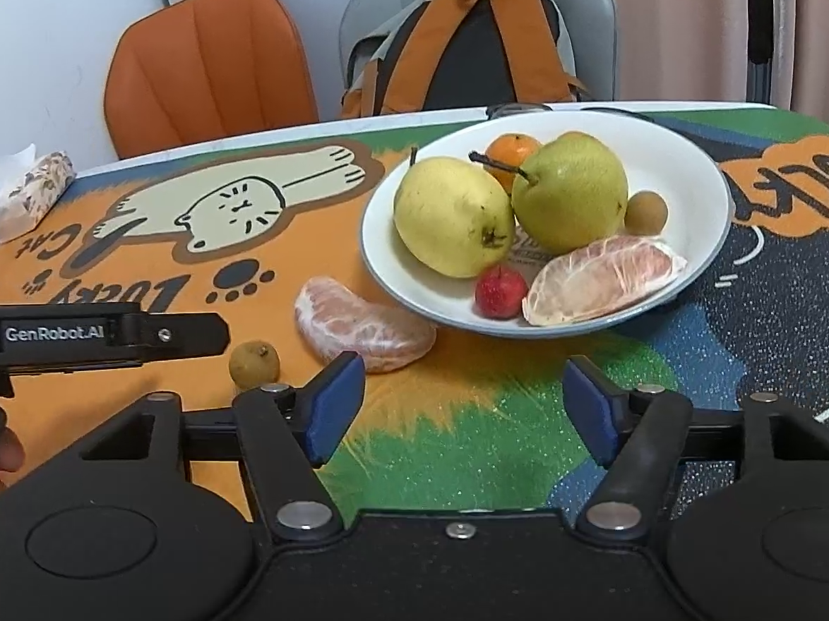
Which way the backpack at <471, 46> moves to reach the pomelo segment at <612, 272>, left or right in the image: right.
For the red berry at <502, 288> versus the backpack at <471, 46> in the camera frame, the vertical direction is down.
Measured along the camera's axes, the move that sends the green pear at <569, 190> to where the pomelo segment at <612, 272> is comes to 20 mm to the right, 38 mm down and 4 mm back.
Pushing the pomelo segment at <612, 272> to the backpack at <471, 46> moves it, in depth from the camera, farther
the backpack at <471, 46> is the destination; in depth from the camera, the red berry at <502, 288> goes farther
